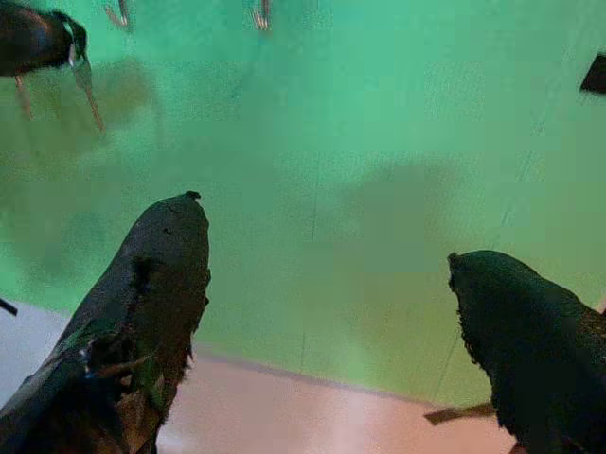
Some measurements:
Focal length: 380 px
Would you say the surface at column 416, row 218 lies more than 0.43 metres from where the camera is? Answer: nope
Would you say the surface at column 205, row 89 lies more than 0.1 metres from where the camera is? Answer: yep
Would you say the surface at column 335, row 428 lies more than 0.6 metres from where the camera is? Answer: nope
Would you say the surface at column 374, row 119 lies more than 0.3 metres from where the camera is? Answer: nope
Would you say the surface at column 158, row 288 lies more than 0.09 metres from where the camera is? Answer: nope
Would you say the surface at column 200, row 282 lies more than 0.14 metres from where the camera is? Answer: nope
